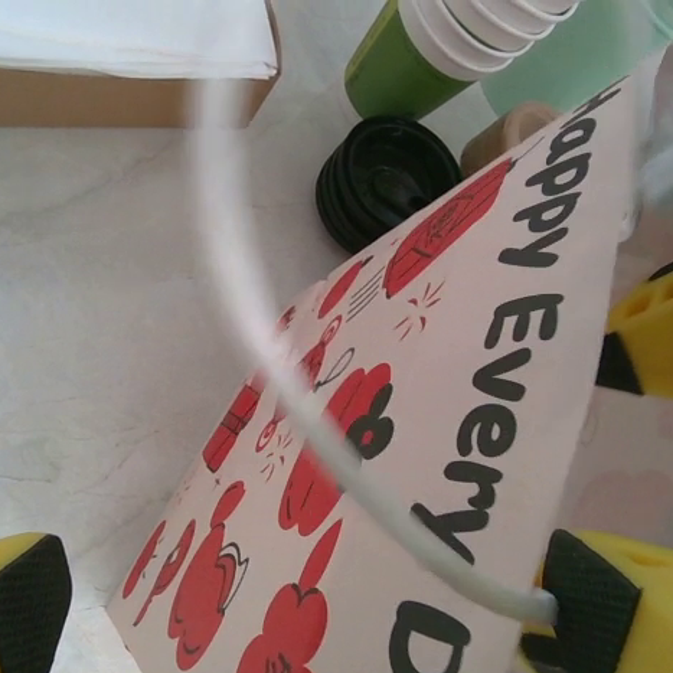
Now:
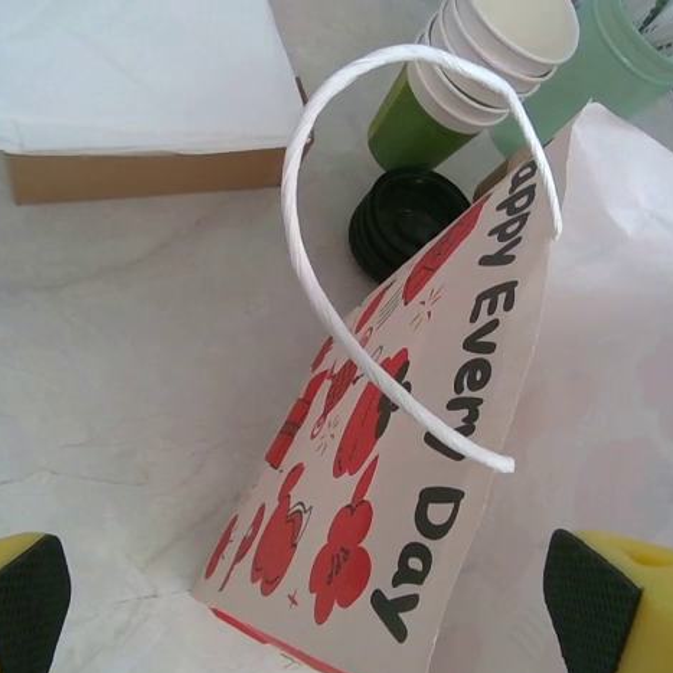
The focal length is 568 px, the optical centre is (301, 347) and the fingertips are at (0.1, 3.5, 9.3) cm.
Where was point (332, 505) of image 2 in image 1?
[273, 571]
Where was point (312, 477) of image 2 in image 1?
[252, 511]
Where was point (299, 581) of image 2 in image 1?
out of view
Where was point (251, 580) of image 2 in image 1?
[168, 631]
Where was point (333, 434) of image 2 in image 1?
[283, 456]
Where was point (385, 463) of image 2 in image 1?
[350, 538]
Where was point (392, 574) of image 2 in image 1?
out of view
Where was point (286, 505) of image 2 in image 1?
[218, 538]
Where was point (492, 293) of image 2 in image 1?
[520, 307]
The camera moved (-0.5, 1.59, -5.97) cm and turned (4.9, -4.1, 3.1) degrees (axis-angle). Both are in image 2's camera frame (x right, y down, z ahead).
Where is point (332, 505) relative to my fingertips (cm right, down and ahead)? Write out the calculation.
In image 1: (273, 571)
Lens distortion: small
Corrected for the turn = (273, 571) rotated by (-4.9, 4.1, -3.1) degrees = (327, 629)
Disparity in y = 629 - 505 = 124 px
Pixels from centre = 629 - 347 = 282 px
Depth = (focal length * move down - pixels from centre * move ahead) / disparity = (568 * 1.59 - 282 * (-5.97)) / 124 = (903.12 - (-1683.54)) / 124 = 2586.66 / 124 = 20.9 cm
Right of the camera = (x - centre x) * depth / focal length = (332 - 301) * 20.9 / 568 = 1.1 cm
Down from the camera = (y - centre y) * depth / focal length = (505 - 347) * 20.9 / 568 = 5.8 cm
From the fingertips = (right, down, depth) - fingertips = (1.1, 5.8, 20.9) - (0.1, 3.5, 9.3) = (1.0, 2.3, 11.6) cm
Between the fingers? no
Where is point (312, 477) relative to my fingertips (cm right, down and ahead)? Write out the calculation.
In image 1: (252, 511)
Lens distortion: small
Corrected for the turn = (252, 511) rotated by (-4.9, 4.1, -3.1) degrees = (302, 566)
Disparity in y = 566 - 477 = 89 px
Pixels from centre = 566 - 347 = 219 px
Depth = (focal length * move down - pixels from centre * move ahead) / disparity = (568 * 1.59 - 219 * (-5.97)) / 89 = (903.12 - (-1307.43)) / 89 = 2210.55 / 89 = 24.8 cm
Right of the camera = (x - centre x) * depth / focal length = (312 - 301) * 24.8 / 568 = 0.5 cm
Down from the camera = (y - centre y) * depth / focal length = (477 - 347) * 24.8 / 568 = 5.7 cm
From the fingertips = (right, down, depth) - fingertips = (0.5, 5.7, 24.8) - (0.1, 3.5, 9.3) = (0.4, 2.2, 15.5) cm
Between the fingers? no
